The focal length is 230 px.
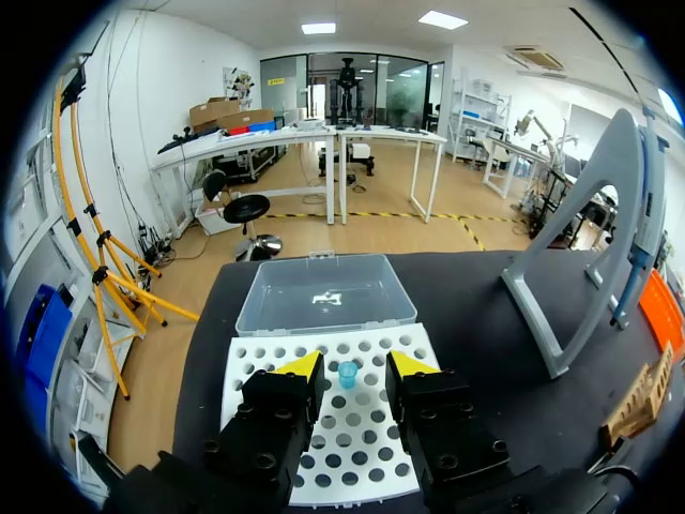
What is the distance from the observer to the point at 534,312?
211 millimetres

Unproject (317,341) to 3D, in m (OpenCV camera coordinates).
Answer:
(-0.022, 0.045, 0.134)

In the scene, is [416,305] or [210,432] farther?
[416,305]

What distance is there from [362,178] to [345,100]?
3.463 feet

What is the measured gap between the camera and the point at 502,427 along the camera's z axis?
0.13 m

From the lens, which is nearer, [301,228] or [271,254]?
[271,254]

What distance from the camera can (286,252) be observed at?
1.54 meters

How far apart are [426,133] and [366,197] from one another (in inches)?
35.72

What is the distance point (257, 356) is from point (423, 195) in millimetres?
2470

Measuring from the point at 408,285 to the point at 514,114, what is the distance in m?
5.35

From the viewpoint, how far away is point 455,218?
1950 millimetres

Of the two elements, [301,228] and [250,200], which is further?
[301,228]

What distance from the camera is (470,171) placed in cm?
323.8

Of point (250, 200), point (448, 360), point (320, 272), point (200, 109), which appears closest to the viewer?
point (448, 360)

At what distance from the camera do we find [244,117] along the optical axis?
1995mm

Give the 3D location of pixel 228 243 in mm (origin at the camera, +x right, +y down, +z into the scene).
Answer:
(-994, -195, 1602)

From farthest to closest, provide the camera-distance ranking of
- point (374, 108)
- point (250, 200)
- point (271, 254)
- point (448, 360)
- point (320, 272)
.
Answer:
point (374, 108) > point (271, 254) > point (250, 200) > point (320, 272) > point (448, 360)

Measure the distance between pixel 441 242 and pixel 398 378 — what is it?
172.5 centimetres

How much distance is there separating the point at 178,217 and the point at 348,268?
2461 mm

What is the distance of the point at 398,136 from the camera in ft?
4.30

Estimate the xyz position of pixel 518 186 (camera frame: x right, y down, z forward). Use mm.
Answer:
(2887, -1430, 3038)

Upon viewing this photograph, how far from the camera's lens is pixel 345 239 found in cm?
164.9

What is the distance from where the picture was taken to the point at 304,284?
23.8cm
